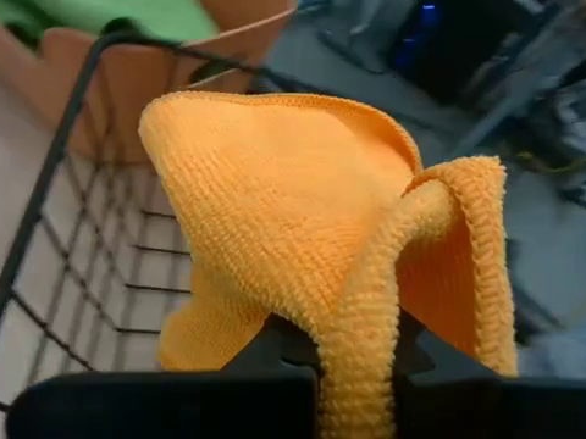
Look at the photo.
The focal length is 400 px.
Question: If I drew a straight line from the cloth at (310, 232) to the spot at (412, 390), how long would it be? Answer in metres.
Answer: 0.038 metres

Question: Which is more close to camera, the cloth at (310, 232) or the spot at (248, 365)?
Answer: the spot at (248, 365)

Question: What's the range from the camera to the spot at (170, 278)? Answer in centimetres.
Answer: 26.6 centimetres

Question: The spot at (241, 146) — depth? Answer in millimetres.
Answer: 108 millimetres

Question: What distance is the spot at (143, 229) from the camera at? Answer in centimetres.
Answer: 27.8 centimetres

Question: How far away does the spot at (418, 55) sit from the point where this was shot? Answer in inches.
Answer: 86.5 inches

